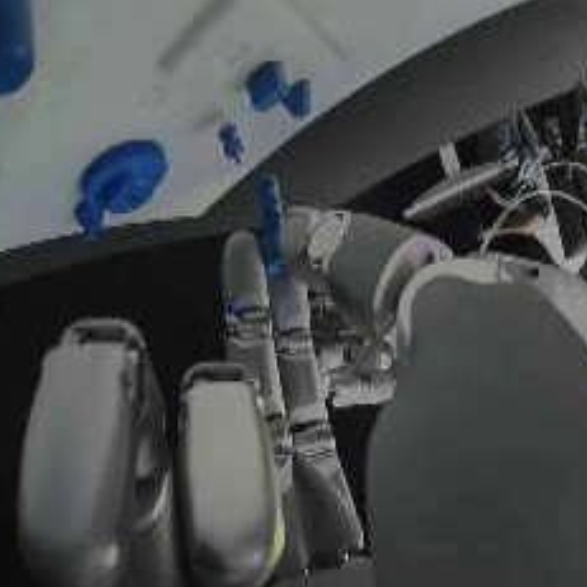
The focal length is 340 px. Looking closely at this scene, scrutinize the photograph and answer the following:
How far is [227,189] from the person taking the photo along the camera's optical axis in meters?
0.391

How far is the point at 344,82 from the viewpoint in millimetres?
269

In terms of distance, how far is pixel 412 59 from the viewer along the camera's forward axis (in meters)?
0.268

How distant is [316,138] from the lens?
365mm

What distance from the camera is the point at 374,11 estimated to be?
0.618 feet

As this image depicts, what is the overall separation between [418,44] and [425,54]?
30 mm

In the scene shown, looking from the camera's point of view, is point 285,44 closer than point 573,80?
Yes

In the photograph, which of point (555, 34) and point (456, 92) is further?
point (456, 92)

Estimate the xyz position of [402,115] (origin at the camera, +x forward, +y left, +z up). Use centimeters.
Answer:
(39.4, -12.7, 18.1)

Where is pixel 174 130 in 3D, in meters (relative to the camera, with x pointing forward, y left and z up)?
(0.230, 0.085, 0.091)

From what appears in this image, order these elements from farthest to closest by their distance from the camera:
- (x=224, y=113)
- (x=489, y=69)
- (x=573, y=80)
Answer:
(x=573, y=80) → (x=489, y=69) → (x=224, y=113)

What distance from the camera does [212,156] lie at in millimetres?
297

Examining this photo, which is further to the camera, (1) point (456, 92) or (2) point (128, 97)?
(1) point (456, 92)

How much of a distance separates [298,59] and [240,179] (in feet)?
0.586

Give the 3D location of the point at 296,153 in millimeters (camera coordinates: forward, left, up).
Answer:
(382, 0, 126)

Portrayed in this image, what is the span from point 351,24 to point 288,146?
0.532 feet

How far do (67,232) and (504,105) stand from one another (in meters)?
0.602

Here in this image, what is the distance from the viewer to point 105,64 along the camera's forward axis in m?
0.144

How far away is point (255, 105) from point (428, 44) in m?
0.153

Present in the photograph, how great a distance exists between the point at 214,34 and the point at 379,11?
0.102 meters

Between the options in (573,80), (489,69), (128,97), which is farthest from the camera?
(573,80)

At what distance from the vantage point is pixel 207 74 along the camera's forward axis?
7.54 inches

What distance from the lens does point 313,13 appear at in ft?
0.577
